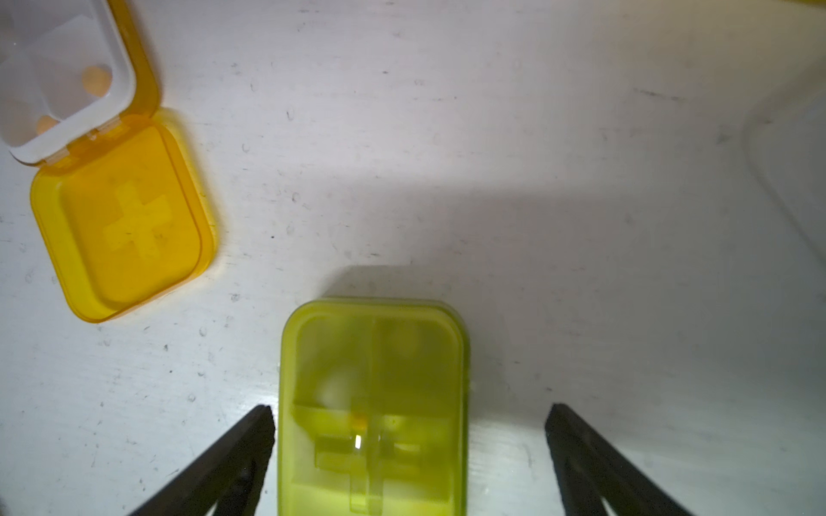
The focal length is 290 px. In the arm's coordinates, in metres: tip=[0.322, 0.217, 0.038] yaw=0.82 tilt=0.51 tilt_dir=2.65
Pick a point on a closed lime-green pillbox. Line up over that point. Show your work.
Closed lime-green pillbox: pixel (372, 401)
Spot straight below the gripper: (416, 405)
Offset right in the picture ≈ -0.016 m
Offset up in the picture ≈ 0.001 m
Picture right, in the arm's axes = (cos(yaw), sin(yaw)) = (cos(0.82), sin(0.82)) = (0.682, 0.731)
Picture up, in the arm's axes = (-sin(yaw), cos(yaw)) = (-0.731, 0.682)
Move = offset right × picture right + offset up × picture up = -0.016 × (0.682, 0.731) + 0.001 × (-0.731, 0.682) = (-0.012, -0.011) m
Target = tip + move = (0.322, 0.217) + (-0.012, -0.011) = (0.310, 0.206) m
Distance to move = √((-0.012)² + (-0.011)²) = 0.016 m
Lined up before the move (within 0.02 m)? 0.016 < 0.02, so yes
